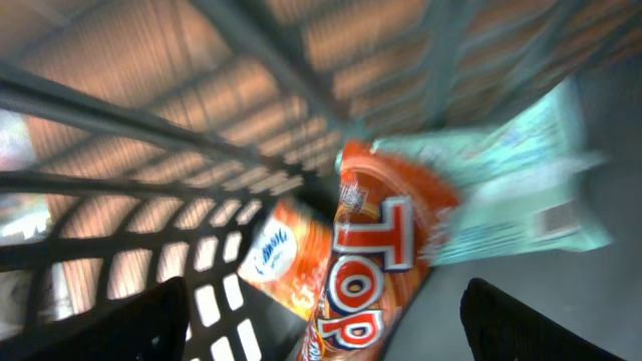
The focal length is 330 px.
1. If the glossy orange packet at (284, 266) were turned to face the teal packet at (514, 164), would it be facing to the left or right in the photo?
Right.
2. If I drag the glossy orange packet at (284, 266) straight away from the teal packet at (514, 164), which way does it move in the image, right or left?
Left.
